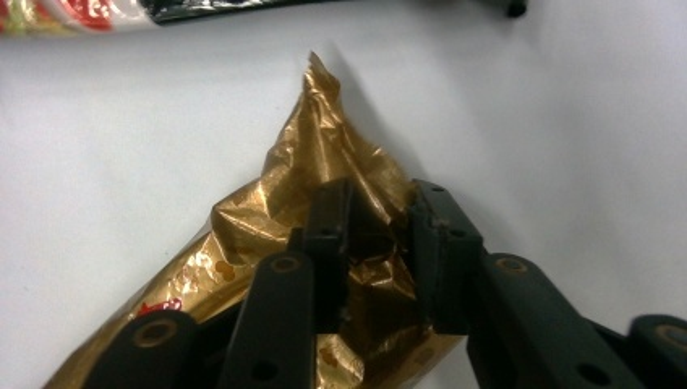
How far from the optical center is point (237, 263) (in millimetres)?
85

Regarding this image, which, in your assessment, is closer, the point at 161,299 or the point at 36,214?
the point at 161,299

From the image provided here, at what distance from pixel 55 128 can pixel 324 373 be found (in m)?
0.132

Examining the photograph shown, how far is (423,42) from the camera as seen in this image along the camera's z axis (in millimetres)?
109

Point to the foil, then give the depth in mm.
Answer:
(357, 235), 87 mm

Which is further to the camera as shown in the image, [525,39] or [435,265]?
[525,39]

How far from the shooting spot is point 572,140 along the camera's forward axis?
105 mm

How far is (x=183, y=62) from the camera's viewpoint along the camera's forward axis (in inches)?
4.77

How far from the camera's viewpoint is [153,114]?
0.125m

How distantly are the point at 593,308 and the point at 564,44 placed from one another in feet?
0.264

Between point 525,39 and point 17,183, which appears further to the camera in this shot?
point 17,183

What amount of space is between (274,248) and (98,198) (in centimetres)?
8.8

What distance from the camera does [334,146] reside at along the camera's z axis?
0.086 metres

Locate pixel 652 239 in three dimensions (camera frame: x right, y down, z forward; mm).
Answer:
(92, 13, 104)

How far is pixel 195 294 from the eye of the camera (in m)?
0.085

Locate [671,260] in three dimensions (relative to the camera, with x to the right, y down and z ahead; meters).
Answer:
(0.097, 0.020, 0.103)

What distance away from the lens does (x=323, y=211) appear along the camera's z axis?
77 mm

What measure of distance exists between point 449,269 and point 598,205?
0.217ft
